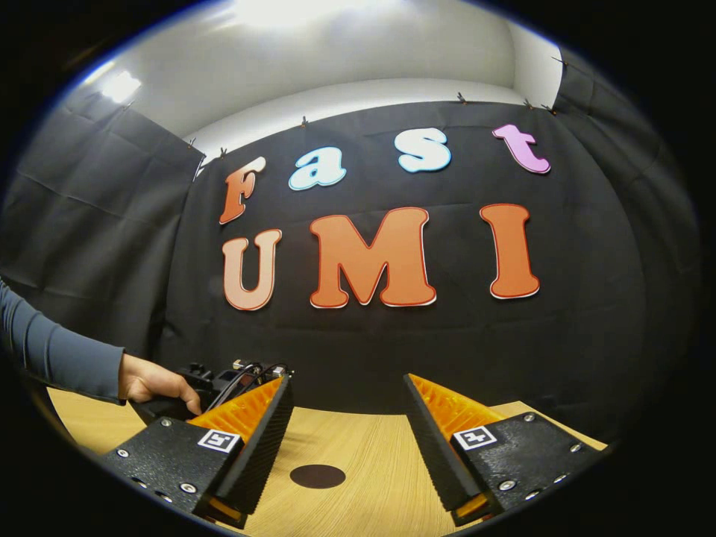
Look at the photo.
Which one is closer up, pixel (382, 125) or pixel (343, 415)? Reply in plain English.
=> Pixel (343, 415) is the nearer one.
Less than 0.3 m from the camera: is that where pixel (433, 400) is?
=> Yes
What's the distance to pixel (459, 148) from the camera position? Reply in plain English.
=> 0.619 m from the camera.
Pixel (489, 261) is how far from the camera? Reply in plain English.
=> I'd estimate 0.526 m.
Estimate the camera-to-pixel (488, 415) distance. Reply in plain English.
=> The camera is 0.080 m from pixel (488, 415).
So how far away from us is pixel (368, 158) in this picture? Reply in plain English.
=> I'd estimate 0.700 m.
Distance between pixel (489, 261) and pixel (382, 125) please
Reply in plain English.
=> About 0.654 m.
